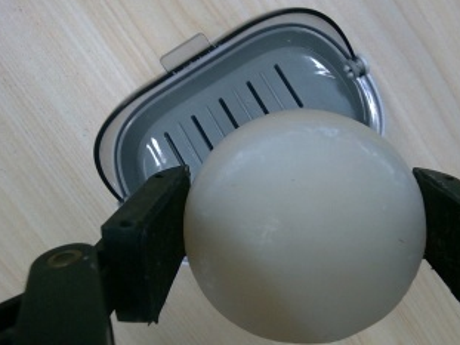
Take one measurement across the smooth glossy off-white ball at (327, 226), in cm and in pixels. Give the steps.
Real size ≈ 6.0 cm
Edge pixels: (185, 226), (425, 226)
Apparent size = 425 - 185 = 240 px
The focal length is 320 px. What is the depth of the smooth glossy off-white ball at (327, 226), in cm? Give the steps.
Distance from the camera = focal length × real size / apparent size = 320 × 6.0 / 240 = 8.0 cm
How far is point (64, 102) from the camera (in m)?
0.190
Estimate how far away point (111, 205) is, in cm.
19.7
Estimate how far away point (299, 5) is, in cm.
19.0
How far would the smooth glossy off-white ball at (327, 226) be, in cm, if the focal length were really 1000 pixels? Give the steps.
Distance from the camera = focal length × real size / apparent size = 1000 × 6.0 / 240 = 25.0 cm
